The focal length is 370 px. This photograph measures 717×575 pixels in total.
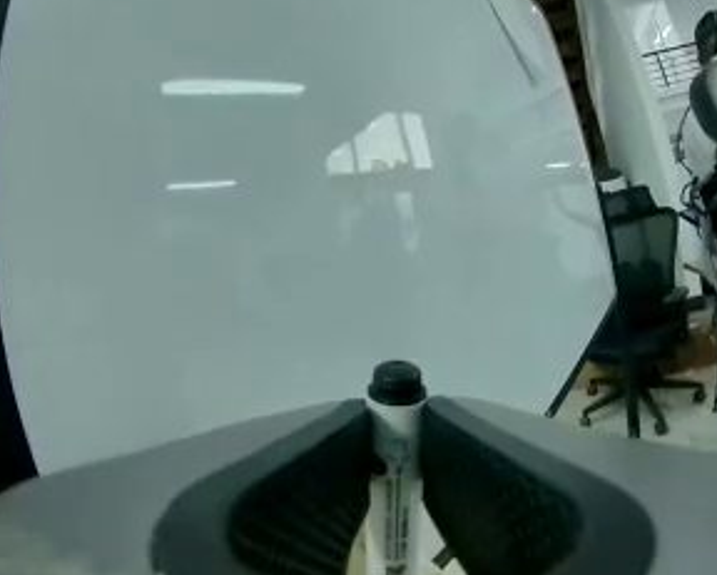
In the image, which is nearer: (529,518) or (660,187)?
(529,518)

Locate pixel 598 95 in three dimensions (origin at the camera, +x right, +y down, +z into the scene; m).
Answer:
(1.866, -1.406, 2.305)

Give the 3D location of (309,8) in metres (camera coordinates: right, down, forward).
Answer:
(-0.039, -0.206, 0.229)

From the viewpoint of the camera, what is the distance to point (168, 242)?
6.39 inches

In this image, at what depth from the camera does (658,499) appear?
0.159 feet

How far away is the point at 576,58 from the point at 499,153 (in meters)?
3.059

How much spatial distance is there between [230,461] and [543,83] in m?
0.884

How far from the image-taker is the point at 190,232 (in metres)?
0.170

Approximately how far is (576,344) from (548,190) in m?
0.274

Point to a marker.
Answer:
(387, 558)

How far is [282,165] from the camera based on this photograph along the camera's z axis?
210mm

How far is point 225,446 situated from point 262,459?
1.0 centimetres

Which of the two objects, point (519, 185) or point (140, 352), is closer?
point (140, 352)

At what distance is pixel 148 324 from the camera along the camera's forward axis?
155mm

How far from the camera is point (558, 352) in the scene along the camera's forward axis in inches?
21.02

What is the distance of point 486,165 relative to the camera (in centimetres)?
41.4

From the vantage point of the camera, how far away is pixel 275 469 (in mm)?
74

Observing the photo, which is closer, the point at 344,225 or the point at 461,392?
the point at 344,225
